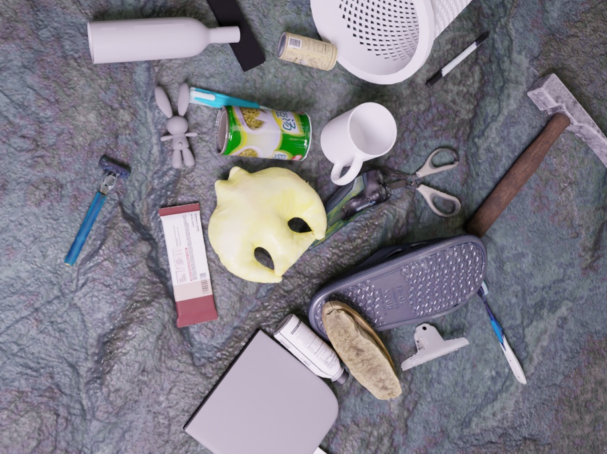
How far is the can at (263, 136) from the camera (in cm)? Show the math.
Edge pixels: (216, 129), (311, 137)
True span parallel to the image plane ≈ 12.9 cm
Span in the image = √((311 - 216)² + (137 - 129)²) = 95 px
Focal length ≈ 620 px
Distance = focal length · true span / span in the image = 620 · 12.9 / 95 = 84.2 cm
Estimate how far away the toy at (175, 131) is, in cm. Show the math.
Edge pixels: (181, 84), (192, 166)
True span parallel to the image plane ≈ 11.0 cm
Span in the image = √((192 - 181)² + (166 - 84)²) = 83 px
Distance = focal length · true span / span in the image = 620 · 11.0 / 83 = 82.2 cm
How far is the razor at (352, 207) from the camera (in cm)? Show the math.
Edge pixels: (311, 245), (389, 194)
True span parallel to the image plane ≈ 13.1 cm
Span in the image = √((389 - 311)² + (245 - 194)²) = 93 px
Distance = focal length · true span / span in the image = 620 · 13.1 / 93 = 87.3 cm
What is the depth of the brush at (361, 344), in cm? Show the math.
Edge pixels: (328, 301), (394, 398)
True span parallel to the image plane ≈ 16.0 cm
Span in the image = √((394 - 328)² + (398 - 301)²) = 117 px
Distance = focal length · true span / span in the image = 620 · 16.0 / 117 = 84.8 cm
